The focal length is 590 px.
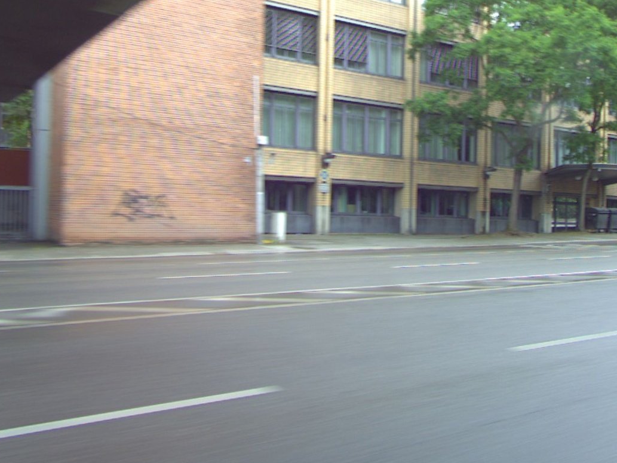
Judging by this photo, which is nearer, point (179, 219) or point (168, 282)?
point (168, 282)

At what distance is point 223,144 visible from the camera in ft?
73.0

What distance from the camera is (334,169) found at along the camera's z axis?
101 ft

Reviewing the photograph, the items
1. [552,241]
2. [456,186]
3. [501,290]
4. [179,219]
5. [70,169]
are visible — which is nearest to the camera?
[501,290]

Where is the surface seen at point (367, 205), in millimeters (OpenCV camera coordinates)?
(3288, -1454, 33314)

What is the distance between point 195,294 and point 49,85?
54.5ft

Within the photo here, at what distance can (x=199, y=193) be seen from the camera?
21862mm

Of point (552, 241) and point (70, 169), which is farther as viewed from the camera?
point (552, 241)

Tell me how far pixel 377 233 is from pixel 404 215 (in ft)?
16.6

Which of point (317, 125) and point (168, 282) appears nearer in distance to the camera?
point (168, 282)

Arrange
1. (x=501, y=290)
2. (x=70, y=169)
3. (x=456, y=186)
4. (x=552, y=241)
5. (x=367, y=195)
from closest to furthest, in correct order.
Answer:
(x=501, y=290)
(x=70, y=169)
(x=552, y=241)
(x=367, y=195)
(x=456, y=186)

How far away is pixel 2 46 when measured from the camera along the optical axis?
40.3 ft

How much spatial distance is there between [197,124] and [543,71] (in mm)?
14274

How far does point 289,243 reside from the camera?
21.7 metres

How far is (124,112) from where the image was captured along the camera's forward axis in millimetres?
20180

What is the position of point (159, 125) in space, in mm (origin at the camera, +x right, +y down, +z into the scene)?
(-5401, -3671, 20849)

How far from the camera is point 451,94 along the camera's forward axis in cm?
2890

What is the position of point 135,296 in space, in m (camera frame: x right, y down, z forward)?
(-2.47, 0.89, 8.31)

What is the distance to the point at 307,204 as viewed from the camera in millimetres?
30852

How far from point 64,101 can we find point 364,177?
17169mm

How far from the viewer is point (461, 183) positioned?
3594 centimetres

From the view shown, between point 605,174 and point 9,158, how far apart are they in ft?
130

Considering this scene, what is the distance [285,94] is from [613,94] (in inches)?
621
